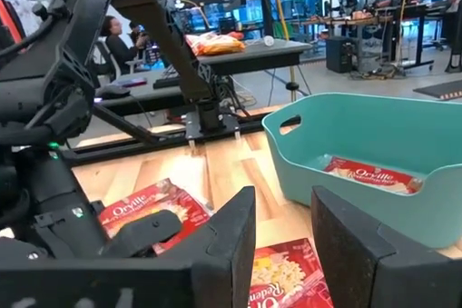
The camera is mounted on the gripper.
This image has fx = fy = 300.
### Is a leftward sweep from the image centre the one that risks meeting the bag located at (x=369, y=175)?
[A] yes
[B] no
B

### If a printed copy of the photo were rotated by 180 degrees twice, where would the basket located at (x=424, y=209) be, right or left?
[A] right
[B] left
A

